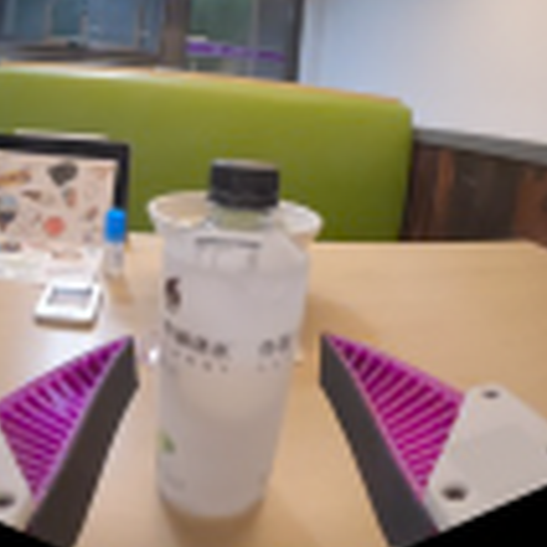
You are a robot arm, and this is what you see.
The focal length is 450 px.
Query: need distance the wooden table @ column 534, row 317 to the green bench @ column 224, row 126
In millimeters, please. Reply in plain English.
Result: I get 963 mm.
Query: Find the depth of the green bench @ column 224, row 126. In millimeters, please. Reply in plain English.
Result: Close to 1207 mm.
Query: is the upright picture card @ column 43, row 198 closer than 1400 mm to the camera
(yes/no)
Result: yes
